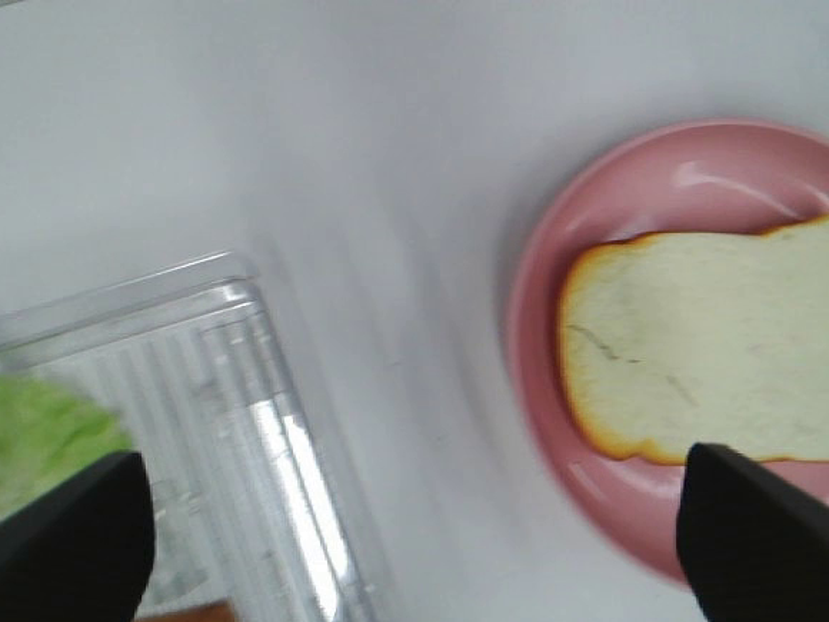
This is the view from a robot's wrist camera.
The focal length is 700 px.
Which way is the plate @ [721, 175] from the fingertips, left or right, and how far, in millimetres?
right 144

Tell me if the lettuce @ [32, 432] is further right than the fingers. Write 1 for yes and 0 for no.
0

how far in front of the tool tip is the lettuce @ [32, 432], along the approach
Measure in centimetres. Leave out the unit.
16.4

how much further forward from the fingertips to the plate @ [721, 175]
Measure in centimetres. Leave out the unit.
22.4

